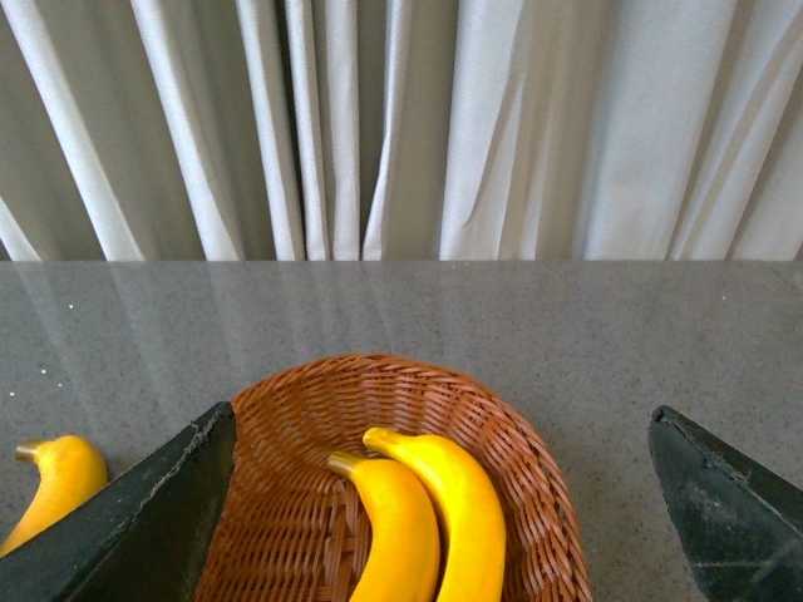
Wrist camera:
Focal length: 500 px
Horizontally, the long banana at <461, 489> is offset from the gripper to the right.
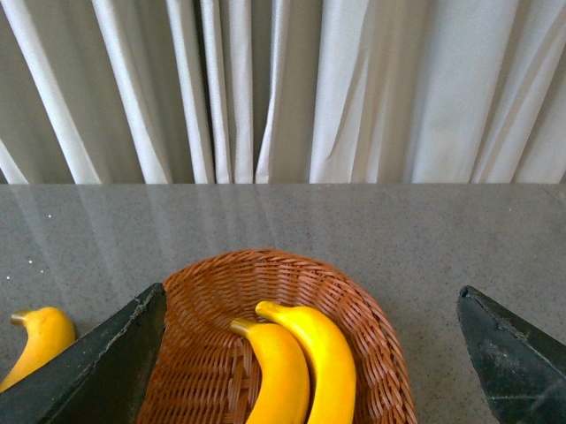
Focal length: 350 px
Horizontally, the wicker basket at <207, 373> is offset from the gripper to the left.
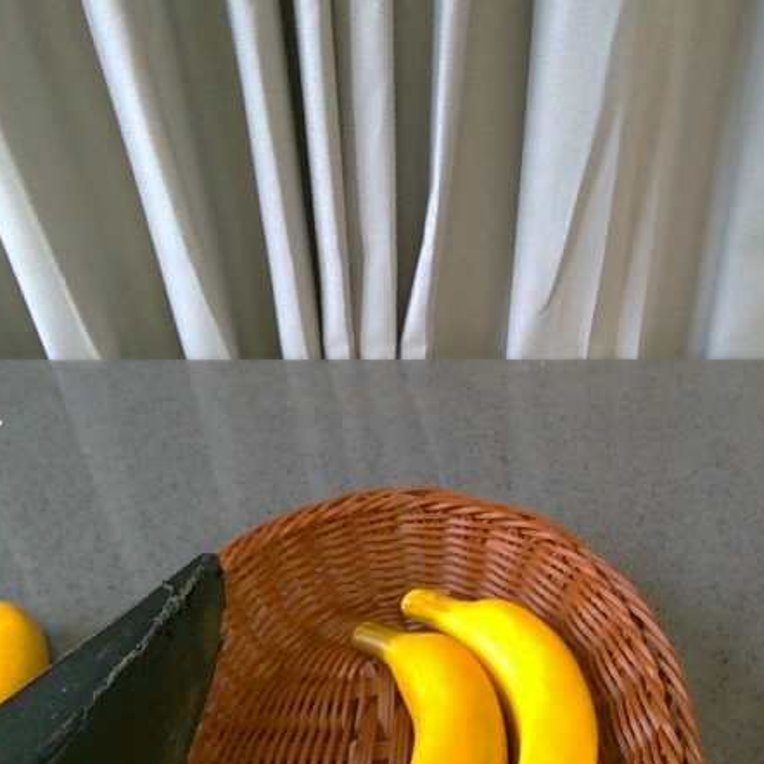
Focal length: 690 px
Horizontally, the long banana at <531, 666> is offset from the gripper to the right.
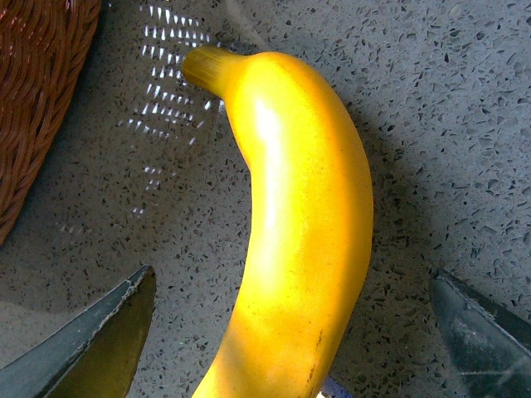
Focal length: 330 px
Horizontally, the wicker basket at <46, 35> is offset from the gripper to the left.
